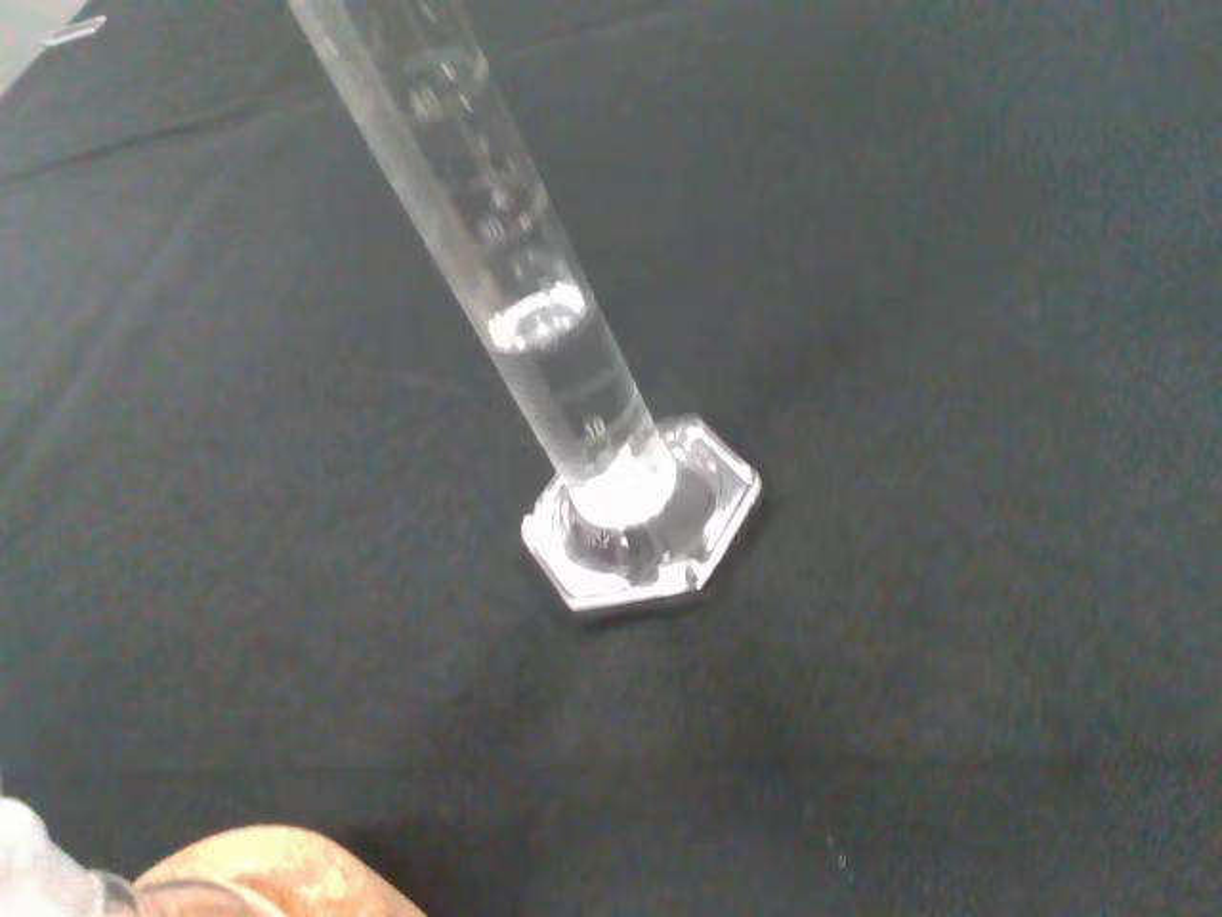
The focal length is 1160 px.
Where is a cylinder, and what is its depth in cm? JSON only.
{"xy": [405, 62], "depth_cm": 20.7}
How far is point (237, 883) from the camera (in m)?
0.222
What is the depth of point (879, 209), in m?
0.348
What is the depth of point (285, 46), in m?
0.599
